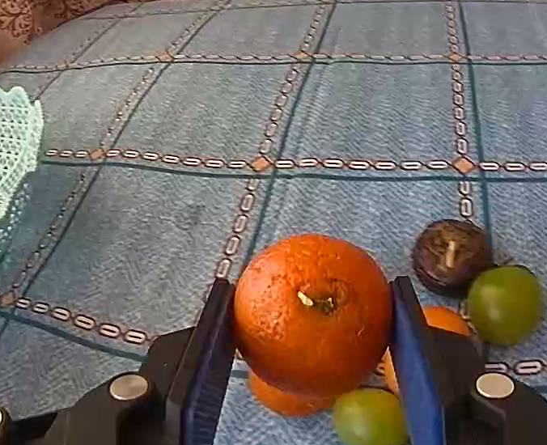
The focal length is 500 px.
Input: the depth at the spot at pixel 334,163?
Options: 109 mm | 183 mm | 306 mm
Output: 306 mm
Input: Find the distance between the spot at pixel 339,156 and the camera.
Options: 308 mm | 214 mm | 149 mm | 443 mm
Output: 308 mm
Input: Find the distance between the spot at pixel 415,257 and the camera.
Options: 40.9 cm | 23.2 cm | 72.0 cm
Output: 23.2 cm
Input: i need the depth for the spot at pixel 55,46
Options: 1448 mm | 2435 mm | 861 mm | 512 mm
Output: 512 mm
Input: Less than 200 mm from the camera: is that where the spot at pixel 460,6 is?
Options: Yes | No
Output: No
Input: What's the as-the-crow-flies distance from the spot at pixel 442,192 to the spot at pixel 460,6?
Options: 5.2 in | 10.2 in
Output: 10.2 in
